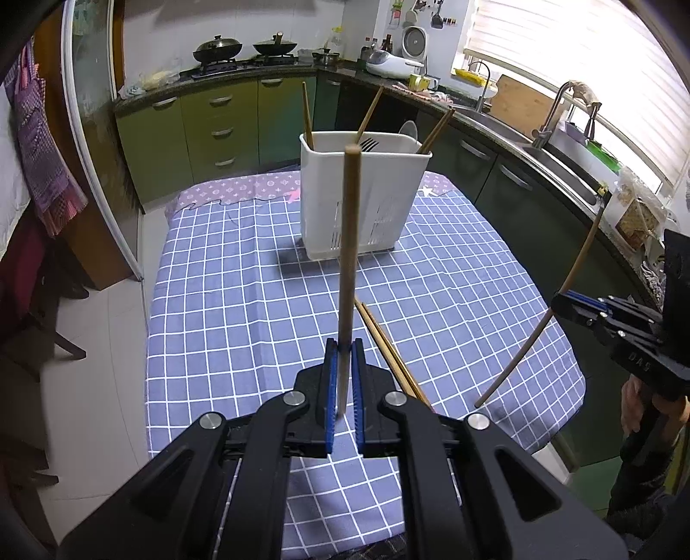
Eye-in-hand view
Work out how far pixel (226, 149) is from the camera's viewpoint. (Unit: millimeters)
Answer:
Depth: 1443 millimeters.
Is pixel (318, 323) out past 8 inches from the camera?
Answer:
Yes
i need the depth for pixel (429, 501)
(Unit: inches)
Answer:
That's 1.6 inches.
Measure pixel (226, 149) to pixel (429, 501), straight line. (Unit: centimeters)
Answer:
Close to 183.9 centimeters.
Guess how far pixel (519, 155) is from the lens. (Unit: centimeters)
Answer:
That's 65.5 centimeters.
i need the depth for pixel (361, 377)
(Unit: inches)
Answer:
Estimated at 3.5 inches.
